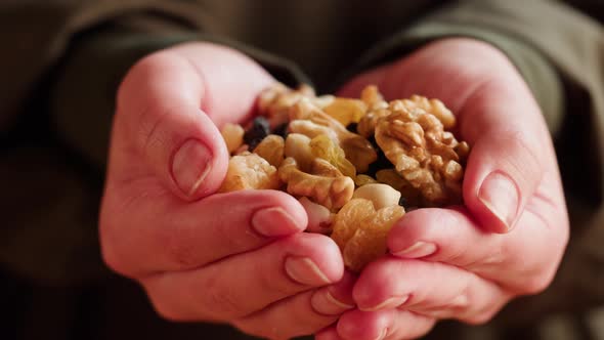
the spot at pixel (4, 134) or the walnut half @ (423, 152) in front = the walnut half @ (423, 152)
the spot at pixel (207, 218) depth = 11.3 inches
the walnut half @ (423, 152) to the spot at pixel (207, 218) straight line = 3.1 inches
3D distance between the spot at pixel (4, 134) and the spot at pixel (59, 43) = 2.0 inches
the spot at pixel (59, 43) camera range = 17.0 inches
